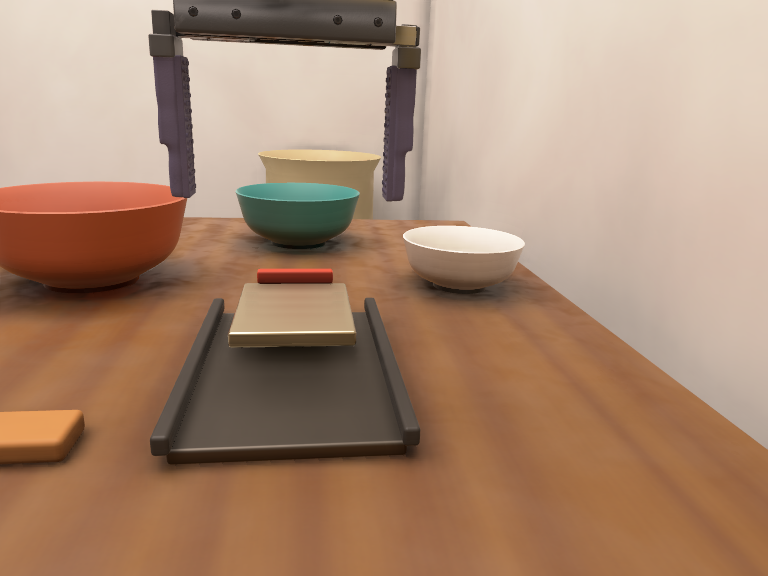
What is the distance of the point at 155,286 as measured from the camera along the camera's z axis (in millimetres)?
508

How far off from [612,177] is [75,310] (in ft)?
1.55

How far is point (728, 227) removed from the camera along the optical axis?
15.48 inches

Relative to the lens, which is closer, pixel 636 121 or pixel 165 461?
pixel 165 461

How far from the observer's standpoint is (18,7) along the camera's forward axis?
1218 mm

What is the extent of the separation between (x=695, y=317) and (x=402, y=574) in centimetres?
32.2

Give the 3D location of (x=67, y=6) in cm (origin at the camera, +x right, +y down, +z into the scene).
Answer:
(-66.7, -59.3, 122.9)

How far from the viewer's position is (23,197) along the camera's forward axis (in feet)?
1.75

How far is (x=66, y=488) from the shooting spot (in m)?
0.24

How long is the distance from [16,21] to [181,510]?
1.37m

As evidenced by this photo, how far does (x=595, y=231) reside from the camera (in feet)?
1.88

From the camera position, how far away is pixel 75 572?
0.665ft

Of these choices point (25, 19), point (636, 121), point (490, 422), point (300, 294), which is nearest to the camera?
point (490, 422)

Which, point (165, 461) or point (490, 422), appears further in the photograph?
point (490, 422)

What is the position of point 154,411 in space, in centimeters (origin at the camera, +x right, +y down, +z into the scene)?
(-12.1, 6.5, 30.8)

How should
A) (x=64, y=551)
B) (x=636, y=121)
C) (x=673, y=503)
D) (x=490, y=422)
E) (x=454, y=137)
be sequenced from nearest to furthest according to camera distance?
(x=64, y=551)
(x=673, y=503)
(x=490, y=422)
(x=636, y=121)
(x=454, y=137)

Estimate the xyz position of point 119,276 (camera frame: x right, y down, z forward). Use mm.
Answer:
(-215, -9, 475)

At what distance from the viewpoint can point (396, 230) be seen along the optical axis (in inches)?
30.40

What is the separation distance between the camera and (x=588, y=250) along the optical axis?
0.59 metres

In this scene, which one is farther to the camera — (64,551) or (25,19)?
(25,19)

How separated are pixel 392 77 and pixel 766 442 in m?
0.32

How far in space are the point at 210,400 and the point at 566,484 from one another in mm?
180
